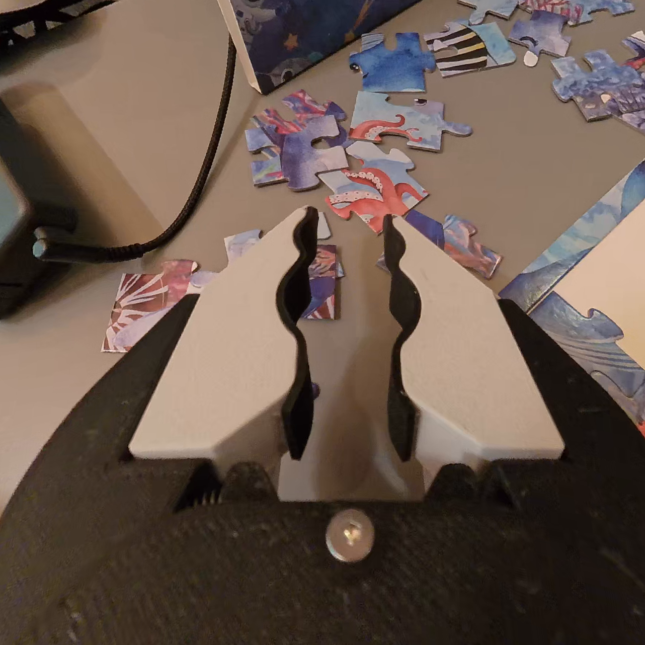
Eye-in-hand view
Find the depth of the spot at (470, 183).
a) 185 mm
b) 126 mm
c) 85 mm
a
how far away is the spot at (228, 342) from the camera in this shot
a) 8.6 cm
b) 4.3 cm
a
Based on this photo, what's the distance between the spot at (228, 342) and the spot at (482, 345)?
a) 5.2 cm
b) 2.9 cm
a
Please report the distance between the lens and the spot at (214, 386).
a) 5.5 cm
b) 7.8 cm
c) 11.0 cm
b
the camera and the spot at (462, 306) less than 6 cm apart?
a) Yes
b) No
b
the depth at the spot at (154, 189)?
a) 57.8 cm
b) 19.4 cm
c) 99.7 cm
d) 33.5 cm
b
